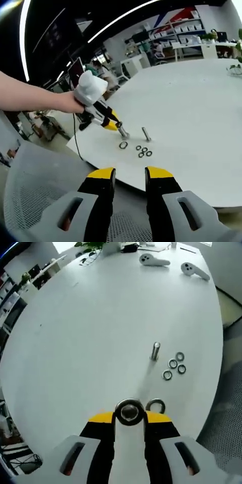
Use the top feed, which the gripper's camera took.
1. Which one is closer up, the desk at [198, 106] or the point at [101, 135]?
The desk at [198, 106] sits closer.
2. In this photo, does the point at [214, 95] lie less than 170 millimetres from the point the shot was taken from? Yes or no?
no
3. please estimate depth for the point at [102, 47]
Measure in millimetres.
I'd say 4674 millimetres.
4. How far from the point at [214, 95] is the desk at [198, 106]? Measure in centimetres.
Somewhere around 11.5 centimetres.
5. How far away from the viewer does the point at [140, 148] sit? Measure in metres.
Somewhere near 0.333 metres.
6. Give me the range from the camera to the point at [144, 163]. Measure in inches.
The camera is 11.2 inches from the point at [144, 163].
